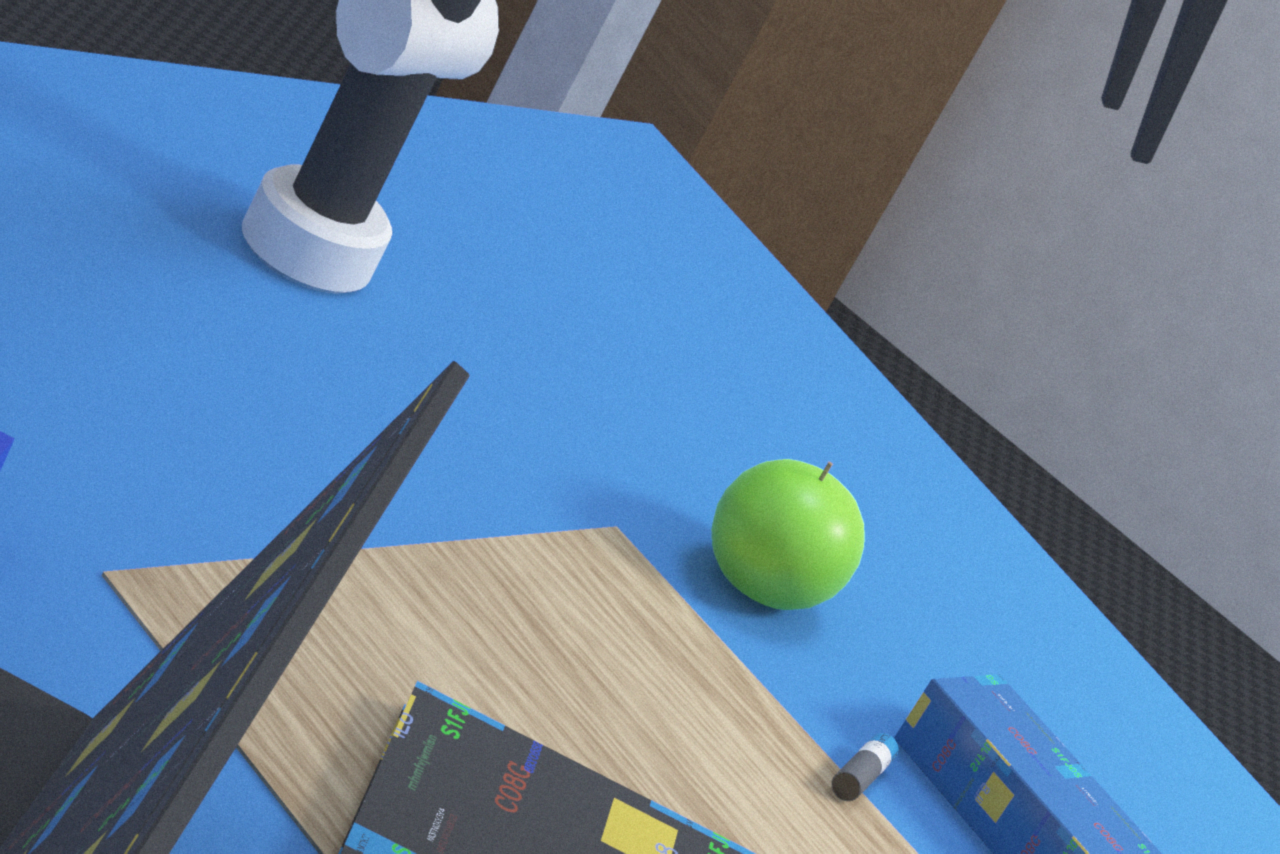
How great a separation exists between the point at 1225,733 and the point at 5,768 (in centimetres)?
275.8

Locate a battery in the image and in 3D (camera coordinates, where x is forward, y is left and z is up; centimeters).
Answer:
(864, 767), at (142.4, -10.1, -15.3)

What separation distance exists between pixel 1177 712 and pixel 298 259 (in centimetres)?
51.0

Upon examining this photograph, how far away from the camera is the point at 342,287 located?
5.227 feet

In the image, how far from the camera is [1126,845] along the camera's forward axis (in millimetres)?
1428

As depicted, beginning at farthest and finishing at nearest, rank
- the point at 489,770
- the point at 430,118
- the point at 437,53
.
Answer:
the point at 430,118 > the point at 437,53 > the point at 489,770

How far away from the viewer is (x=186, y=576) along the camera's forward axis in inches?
52.31

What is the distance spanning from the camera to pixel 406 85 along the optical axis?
1548mm

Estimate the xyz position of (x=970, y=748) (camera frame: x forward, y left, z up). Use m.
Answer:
(1.456, -0.152, -0.148)

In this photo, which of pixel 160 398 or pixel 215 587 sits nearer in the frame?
pixel 215 587

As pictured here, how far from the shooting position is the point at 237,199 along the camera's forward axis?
1.634 metres

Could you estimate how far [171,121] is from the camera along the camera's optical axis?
1.673 metres

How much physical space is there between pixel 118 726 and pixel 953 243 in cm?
313.5

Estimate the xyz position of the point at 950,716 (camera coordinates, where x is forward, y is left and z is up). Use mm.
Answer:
(1465, -143, -134)

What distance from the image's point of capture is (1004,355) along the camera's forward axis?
4135 millimetres

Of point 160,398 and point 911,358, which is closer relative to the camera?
point 160,398

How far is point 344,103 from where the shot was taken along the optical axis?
156.1cm

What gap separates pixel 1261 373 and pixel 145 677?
2942 mm
